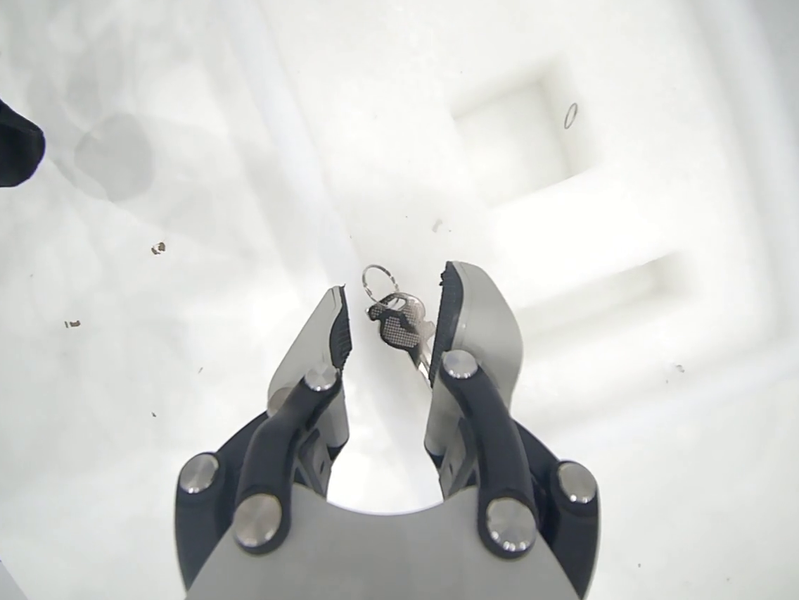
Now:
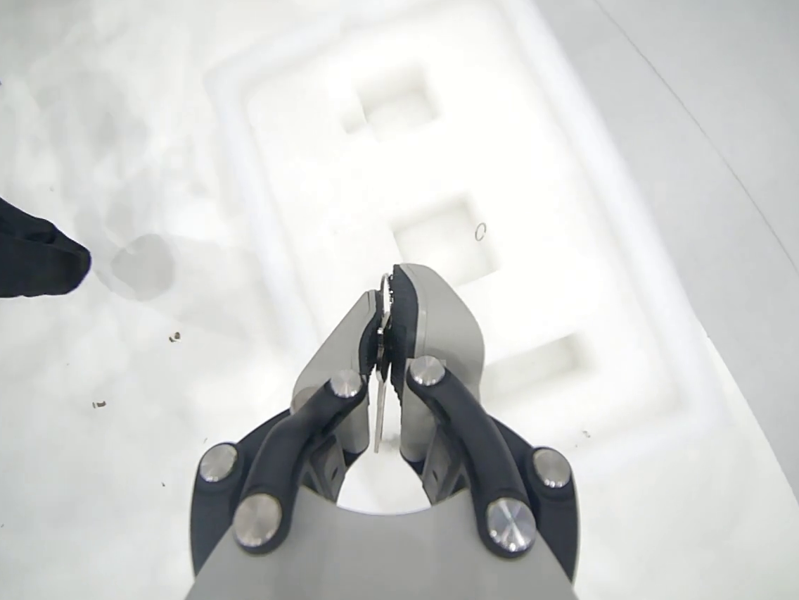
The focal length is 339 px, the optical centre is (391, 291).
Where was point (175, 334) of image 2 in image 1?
[159, 245]
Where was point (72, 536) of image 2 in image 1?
[54, 467]
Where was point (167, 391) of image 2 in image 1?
[153, 313]
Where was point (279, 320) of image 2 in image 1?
[291, 234]
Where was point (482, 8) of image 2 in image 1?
out of view
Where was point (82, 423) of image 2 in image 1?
[54, 346]
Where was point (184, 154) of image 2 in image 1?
[163, 4]
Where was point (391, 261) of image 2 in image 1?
[448, 162]
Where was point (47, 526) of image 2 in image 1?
[25, 456]
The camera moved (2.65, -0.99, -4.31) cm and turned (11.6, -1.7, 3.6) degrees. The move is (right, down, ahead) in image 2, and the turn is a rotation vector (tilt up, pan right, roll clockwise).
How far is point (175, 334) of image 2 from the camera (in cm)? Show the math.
Match in image 1: (159, 245)
Lens distortion: small
Corrected for the turn = (159, 245) rotated by (-11.6, 1.7, -3.6) degrees = (174, 328)
Parallax in y = 328 - 334 = -6 px, too small to triangulate
Estimated depth ≈ 23.9 cm
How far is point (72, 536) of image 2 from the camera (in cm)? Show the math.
Match in image 1: (54, 467)
Lens distortion: too large to triangulate
Estimated depth ≈ 23.9 cm
